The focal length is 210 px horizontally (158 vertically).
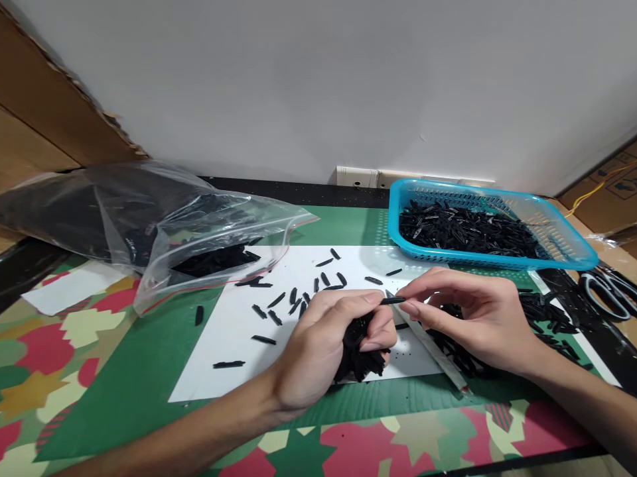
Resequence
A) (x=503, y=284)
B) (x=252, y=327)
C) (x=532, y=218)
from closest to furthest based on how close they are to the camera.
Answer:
(x=503, y=284)
(x=252, y=327)
(x=532, y=218)

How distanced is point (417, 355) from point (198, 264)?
0.282 metres

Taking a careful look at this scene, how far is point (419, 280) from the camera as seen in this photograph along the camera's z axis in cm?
16.1

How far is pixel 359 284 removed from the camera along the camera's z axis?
277 mm

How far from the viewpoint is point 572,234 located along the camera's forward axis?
23.0 centimetres

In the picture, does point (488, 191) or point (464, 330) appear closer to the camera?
point (464, 330)

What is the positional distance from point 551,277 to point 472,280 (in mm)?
265

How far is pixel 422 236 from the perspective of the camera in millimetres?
286

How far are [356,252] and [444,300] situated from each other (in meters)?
0.154

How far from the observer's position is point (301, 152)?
39.8 cm

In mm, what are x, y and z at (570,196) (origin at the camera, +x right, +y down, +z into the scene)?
(571, -131, 348)

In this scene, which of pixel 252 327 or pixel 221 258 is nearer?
pixel 252 327

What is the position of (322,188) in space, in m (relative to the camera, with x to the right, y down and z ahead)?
(0.010, -0.138, 0.455)

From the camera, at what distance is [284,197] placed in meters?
0.426

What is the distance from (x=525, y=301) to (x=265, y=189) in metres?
0.495

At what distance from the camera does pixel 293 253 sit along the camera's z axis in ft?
1.063

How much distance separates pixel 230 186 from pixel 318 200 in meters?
0.170

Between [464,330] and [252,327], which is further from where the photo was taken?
[252,327]

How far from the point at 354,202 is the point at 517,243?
30.3 cm

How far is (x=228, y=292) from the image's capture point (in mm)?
290

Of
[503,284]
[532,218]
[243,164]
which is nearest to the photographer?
[503,284]

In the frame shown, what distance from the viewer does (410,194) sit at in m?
0.363

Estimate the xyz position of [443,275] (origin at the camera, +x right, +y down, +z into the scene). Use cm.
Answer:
(10.1, 4.1, 15.4)
